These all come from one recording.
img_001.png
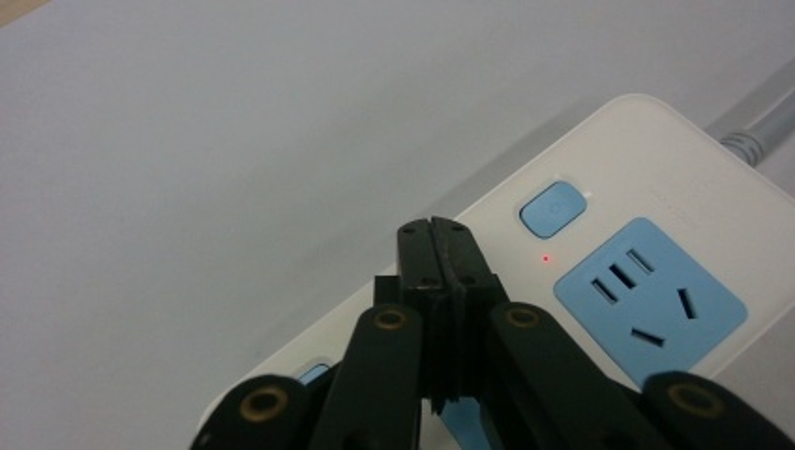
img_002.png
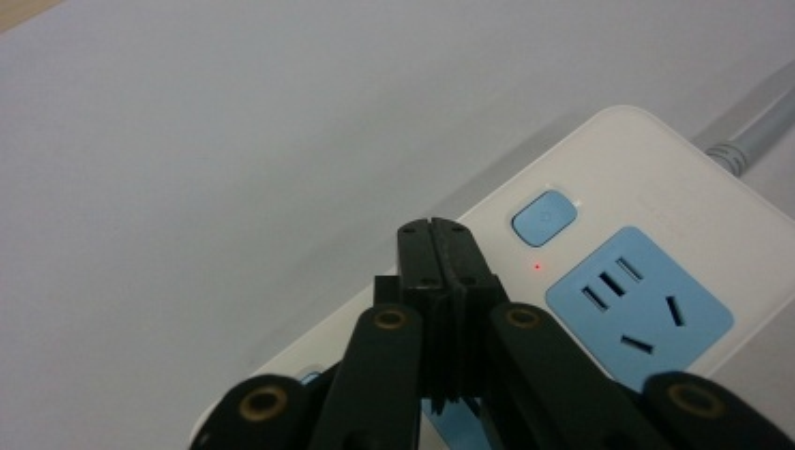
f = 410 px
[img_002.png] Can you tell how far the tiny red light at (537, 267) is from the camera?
11.4cm or so.

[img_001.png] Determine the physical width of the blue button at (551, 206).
About 1.1cm across.

